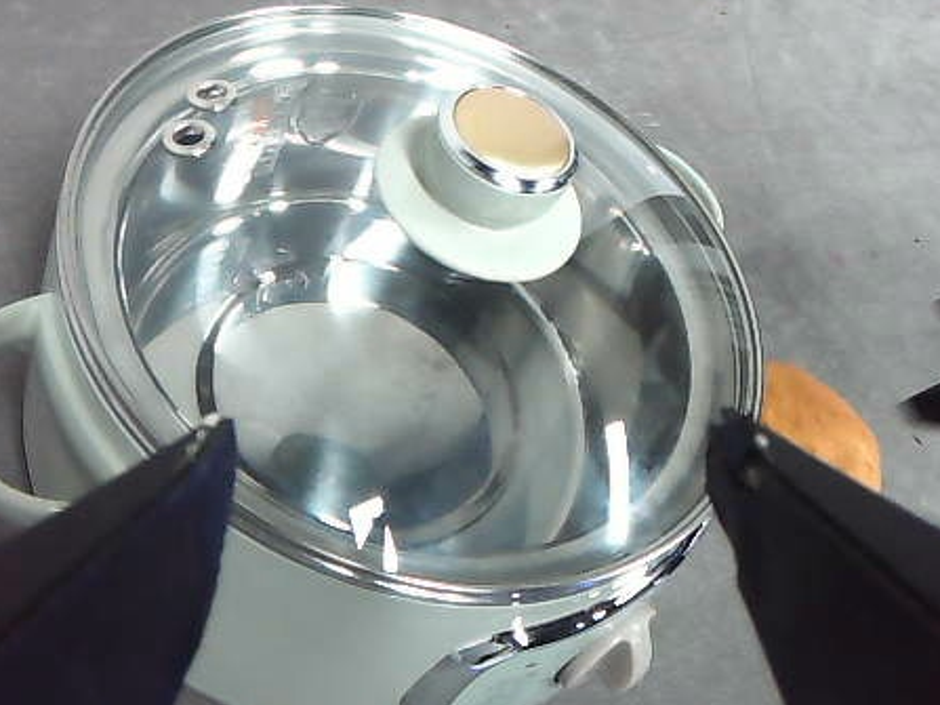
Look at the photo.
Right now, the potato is 359 mm from the gripper tips.
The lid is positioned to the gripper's left.
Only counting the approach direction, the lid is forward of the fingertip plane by 294 mm.
